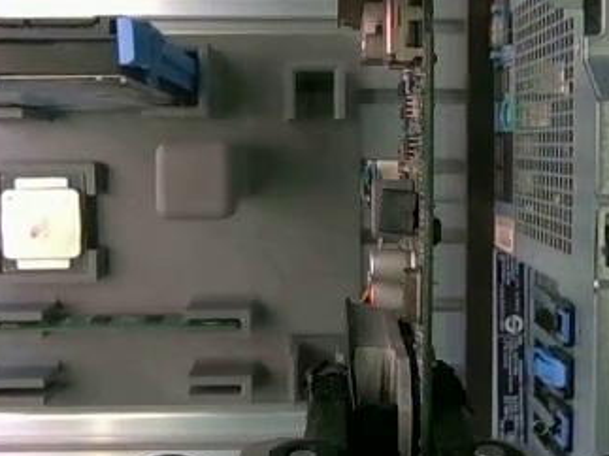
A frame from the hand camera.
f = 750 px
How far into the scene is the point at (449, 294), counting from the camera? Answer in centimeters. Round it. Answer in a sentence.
Seen from the camera, the point at (449, 294) lies at a depth of 43 centimeters.

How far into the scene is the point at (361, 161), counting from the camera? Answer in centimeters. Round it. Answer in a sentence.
Seen from the camera, the point at (361, 161) lies at a depth of 42 centimeters.

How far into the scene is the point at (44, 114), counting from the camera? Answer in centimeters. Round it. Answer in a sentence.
Seen from the camera, the point at (44, 114) lies at a depth of 41 centimeters.

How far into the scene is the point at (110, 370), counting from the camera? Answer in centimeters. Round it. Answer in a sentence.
Seen from the camera, the point at (110, 370) lies at a depth of 43 centimeters.

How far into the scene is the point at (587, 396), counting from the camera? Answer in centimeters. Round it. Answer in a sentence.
Seen from the camera, the point at (587, 396) lies at a depth of 27 centimeters.

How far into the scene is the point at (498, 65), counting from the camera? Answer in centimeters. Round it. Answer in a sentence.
Seen from the camera, the point at (498, 65) lies at a depth of 38 centimeters.

